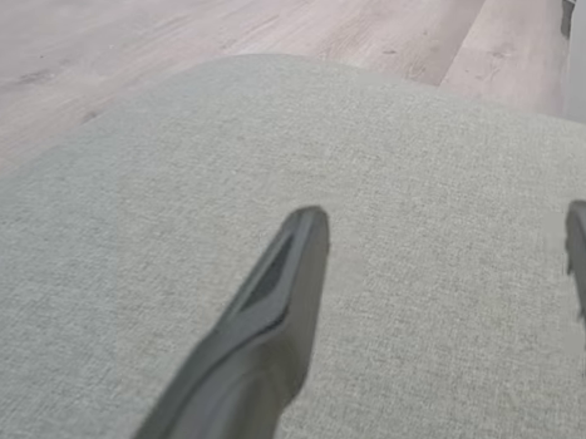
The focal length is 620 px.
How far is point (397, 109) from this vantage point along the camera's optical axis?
1.399 feet

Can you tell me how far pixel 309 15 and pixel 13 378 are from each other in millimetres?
1461

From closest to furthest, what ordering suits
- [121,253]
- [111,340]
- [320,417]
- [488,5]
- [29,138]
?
[320,417], [111,340], [121,253], [29,138], [488,5]

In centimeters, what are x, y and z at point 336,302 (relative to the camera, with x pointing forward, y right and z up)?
(26.8, 1.9, -3.5)

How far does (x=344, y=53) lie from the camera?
4.645 ft

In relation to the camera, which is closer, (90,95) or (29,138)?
(29,138)

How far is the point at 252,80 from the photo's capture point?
1.500ft

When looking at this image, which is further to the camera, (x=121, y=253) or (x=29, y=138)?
(x=29, y=138)

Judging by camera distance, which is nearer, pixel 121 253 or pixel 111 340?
pixel 111 340

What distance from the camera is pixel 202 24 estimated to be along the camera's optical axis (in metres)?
1.46

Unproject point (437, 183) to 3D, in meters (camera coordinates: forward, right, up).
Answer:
(0.343, 0.081, 0.020)

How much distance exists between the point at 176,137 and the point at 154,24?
1137 millimetres

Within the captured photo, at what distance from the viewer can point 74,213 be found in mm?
323

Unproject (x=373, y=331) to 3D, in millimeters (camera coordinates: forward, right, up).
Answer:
(255, 33, -46)

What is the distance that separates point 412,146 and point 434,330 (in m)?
0.15

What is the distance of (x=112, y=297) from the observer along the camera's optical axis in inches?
10.80

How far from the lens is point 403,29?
1586 millimetres

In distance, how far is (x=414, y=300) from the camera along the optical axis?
0.27 metres

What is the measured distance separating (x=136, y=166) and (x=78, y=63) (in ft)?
3.23

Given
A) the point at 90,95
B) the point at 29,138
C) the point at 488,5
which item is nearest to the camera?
the point at 29,138

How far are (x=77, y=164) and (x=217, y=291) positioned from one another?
0.447ft

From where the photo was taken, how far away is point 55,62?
4.081 ft

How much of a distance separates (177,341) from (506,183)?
20.1 centimetres
